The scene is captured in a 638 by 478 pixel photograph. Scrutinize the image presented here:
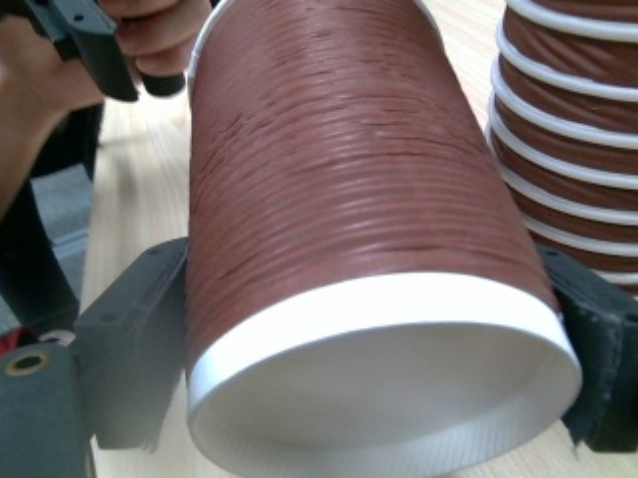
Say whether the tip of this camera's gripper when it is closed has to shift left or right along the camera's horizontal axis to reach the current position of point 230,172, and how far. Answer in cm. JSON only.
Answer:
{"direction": "left", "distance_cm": 2.1}

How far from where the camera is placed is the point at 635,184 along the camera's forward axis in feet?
0.410

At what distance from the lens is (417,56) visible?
0.086 m

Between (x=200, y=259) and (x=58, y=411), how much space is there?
2.9cm

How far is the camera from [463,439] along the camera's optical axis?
0.082m

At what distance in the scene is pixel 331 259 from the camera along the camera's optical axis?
57mm

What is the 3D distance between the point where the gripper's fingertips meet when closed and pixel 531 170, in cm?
7.9

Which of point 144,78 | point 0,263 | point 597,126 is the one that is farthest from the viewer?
point 0,263

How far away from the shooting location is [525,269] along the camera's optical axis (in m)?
0.064

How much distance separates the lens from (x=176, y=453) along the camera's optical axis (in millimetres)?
164

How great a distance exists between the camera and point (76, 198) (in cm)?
157.1

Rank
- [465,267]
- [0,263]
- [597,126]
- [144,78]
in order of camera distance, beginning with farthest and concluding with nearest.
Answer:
[0,263], [144,78], [597,126], [465,267]

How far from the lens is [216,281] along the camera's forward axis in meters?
0.065

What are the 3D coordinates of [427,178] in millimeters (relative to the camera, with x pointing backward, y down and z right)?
(-65, -9, 16)

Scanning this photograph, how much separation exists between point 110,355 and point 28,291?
0.431 meters

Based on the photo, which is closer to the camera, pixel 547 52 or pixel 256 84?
pixel 256 84

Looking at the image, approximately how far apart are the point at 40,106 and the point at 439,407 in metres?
0.264

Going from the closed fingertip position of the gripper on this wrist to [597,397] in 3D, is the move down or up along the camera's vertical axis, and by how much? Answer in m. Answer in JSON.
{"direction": "down", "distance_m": 0.020}

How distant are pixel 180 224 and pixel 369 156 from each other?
215mm

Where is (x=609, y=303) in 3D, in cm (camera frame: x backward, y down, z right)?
(-7.2, 1.1, 4.8)

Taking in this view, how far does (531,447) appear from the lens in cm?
14.8

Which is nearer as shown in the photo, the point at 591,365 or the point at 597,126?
the point at 591,365

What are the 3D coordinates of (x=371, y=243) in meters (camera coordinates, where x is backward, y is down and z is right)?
(-0.057, 0.001, 0.007)

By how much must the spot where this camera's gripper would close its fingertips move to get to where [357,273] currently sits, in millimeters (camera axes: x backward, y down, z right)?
(57, -2, -1)

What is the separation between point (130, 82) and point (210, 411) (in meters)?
0.101

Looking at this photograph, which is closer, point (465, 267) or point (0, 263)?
point (465, 267)
